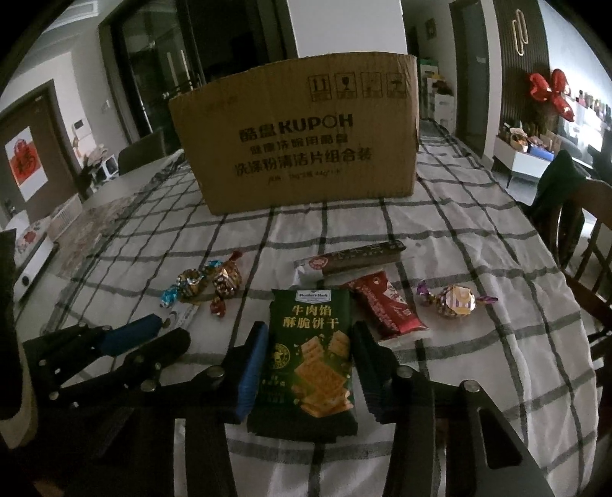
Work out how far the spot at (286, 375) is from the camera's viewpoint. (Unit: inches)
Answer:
4.1 inches
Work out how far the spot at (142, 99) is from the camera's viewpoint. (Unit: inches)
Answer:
46.9 inches
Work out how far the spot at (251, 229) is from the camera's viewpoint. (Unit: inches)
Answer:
9.1 inches
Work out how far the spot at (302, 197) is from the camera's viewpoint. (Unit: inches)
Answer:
9.4 inches
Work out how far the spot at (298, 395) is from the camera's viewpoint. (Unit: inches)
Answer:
3.8 inches
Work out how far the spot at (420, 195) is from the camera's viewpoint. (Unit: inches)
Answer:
9.1 inches
